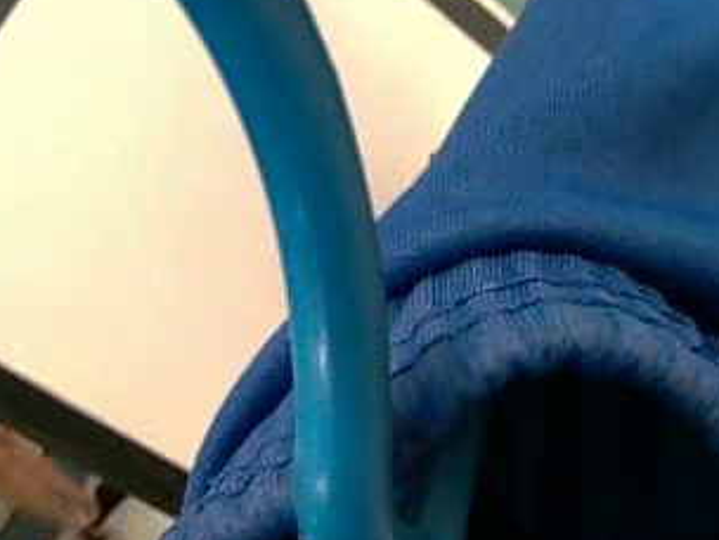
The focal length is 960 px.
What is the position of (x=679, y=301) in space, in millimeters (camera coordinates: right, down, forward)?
(27, 3, 82)

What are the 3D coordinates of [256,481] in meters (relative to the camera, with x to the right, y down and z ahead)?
(-0.007, 0.015, 0.068)

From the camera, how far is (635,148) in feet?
0.360

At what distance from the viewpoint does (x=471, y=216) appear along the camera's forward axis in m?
0.080

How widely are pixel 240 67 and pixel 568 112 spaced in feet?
0.220

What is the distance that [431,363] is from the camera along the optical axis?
68 millimetres

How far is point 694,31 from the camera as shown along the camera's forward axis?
0.416 feet

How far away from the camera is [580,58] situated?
0.131m

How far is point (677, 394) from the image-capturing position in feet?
0.224

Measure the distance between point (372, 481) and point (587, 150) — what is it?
0.062m

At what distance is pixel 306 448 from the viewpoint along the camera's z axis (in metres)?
0.060

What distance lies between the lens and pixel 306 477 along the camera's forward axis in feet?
0.199

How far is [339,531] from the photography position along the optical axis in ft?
0.198

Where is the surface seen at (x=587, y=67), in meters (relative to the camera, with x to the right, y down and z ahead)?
(0.030, -0.026, 0.128)
